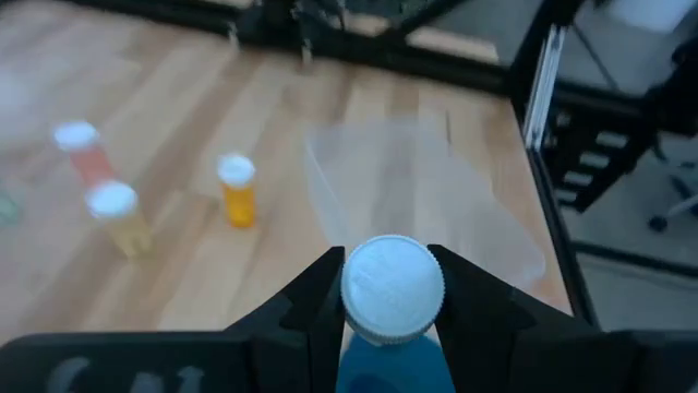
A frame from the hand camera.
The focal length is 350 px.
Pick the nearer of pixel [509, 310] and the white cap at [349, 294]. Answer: pixel [509, 310]
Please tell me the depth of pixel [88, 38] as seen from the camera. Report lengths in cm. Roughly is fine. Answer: 46 centimeters
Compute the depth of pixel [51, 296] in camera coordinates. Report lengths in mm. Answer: 243 millimeters
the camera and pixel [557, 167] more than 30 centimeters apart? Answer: yes
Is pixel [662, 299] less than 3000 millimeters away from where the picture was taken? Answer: yes
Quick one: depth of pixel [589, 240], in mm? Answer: 1506 millimeters
